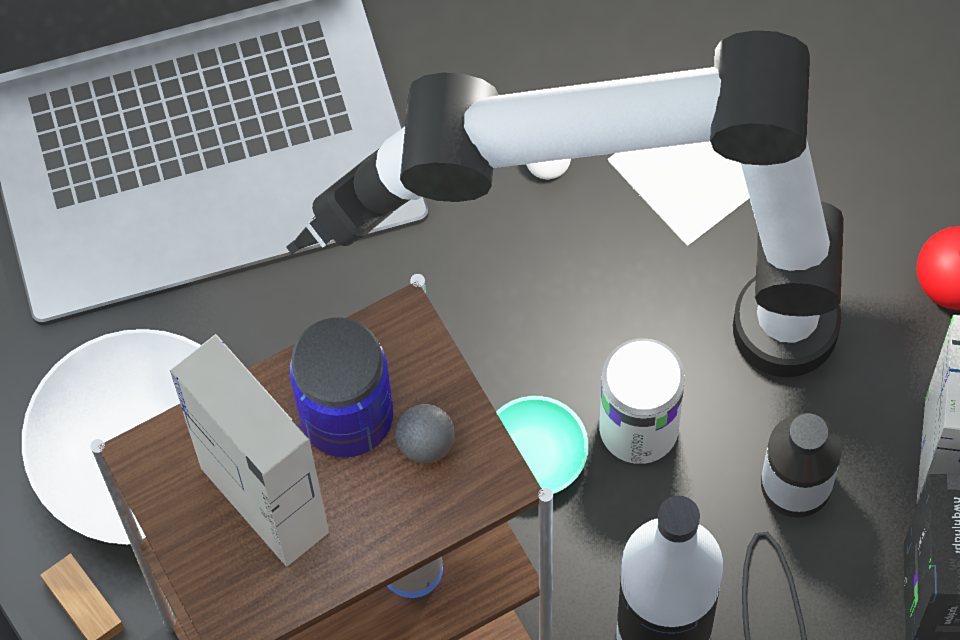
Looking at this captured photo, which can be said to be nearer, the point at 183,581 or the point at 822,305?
the point at 183,581

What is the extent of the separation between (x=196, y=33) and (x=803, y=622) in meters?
0.74

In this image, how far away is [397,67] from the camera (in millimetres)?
2586

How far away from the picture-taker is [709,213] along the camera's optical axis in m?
2.52

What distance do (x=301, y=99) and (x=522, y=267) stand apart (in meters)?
0.25

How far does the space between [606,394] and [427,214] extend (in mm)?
277

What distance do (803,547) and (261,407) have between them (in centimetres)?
73.3

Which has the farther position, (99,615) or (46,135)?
(46,135)

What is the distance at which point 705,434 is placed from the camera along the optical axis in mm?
2450

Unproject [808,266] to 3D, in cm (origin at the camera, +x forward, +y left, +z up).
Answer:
(230.2, -25.7, 4.2)

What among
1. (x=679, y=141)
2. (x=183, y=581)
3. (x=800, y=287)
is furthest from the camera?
(x=800, y=287)

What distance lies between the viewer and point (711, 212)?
2.52 meters

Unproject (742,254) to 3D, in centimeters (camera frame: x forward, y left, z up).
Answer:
(251.1, -22.4, 5.6)

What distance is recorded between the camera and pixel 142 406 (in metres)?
2.46

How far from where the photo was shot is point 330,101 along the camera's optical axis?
256.0 centimetres

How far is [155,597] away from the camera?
7.560 ft

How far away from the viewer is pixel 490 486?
1.98 metres

